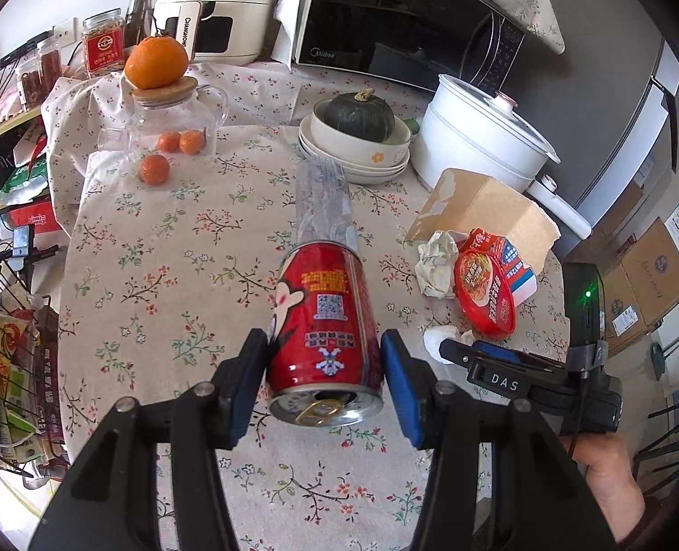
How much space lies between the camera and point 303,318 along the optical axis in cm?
11.0

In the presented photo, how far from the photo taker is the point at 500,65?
375 millimetres

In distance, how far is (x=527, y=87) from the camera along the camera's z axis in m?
0.483

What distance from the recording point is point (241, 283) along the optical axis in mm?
248

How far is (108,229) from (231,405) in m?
0.298

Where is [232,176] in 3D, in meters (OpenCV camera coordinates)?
(-0.140, -0.131, 0.328)

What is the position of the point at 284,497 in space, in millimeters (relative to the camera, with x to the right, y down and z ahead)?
(-38, 169, 154)

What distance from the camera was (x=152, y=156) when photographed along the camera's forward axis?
0.884 feet

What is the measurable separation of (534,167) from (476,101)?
0.137 m

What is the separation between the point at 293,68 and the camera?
37.0cm

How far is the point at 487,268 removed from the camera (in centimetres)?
31.1

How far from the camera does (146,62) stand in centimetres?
17.0

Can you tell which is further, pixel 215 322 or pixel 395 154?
pixel 395 154

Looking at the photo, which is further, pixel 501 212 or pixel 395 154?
pixel 395 154

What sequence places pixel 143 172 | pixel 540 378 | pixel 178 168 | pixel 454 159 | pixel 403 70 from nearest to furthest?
pixel 540 378 < pixel 143 172 < pixel 178 168 < pixel 454 159 < pixel 403 70

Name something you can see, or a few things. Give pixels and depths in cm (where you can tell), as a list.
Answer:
- floral tablecloth (156,263): 23.1 cm
- torn cardboard box (483,209): 29.9 cm
- red noodle bowl (485,294): 28.9 cm
- red can (324,325): 10.7 cm
- clear plastic bottle (324,200)
- crumpled paper wrapper (436,269): 27.6 cm

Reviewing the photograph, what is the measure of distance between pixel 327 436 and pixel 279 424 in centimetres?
4.0

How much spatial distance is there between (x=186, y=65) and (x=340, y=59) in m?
0.250
